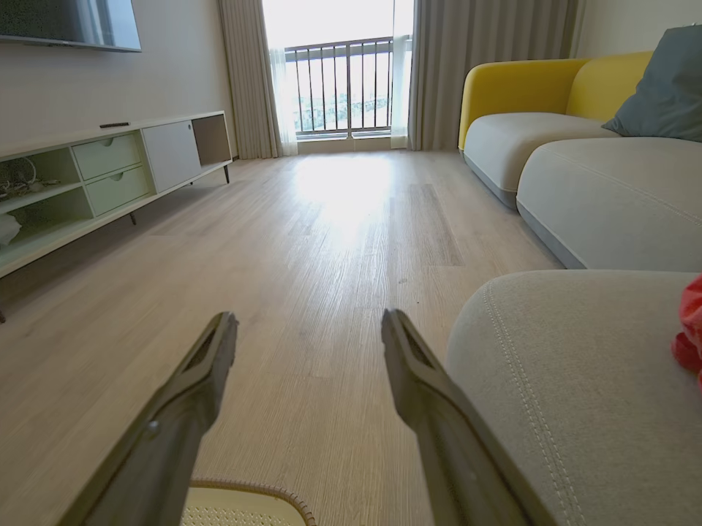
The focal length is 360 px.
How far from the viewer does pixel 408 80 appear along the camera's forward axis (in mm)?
3229

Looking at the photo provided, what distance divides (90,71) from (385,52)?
241.3cm

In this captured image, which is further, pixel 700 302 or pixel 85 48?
pixel 85 48

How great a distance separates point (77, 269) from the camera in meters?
1.375

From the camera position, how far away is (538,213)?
1.335m

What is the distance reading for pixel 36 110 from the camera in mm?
1378

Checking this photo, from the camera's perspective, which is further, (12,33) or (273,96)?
(273,96)

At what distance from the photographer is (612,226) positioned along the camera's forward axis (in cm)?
92.4

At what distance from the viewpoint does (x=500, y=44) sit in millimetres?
3024

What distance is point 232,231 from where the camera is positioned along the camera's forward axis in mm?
1692

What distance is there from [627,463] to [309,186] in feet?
7.382

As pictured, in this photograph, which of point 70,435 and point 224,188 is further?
point 224,188

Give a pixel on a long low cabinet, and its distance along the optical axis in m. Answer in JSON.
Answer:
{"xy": [112, 172], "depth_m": 1.448}

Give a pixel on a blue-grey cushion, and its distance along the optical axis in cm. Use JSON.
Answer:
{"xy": [687, 81], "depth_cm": 124.9}

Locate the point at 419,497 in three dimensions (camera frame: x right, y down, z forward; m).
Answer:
(0.104, 0.361, 0.570)

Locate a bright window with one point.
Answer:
(343,81)

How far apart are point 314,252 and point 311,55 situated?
2.605m

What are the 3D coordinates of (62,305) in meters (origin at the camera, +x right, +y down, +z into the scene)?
(-0.990, 0.146, 1.131)

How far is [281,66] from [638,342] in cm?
351.4

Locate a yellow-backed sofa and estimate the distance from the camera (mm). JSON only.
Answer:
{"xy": [518, 81], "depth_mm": 2383}

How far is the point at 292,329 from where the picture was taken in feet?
3.232
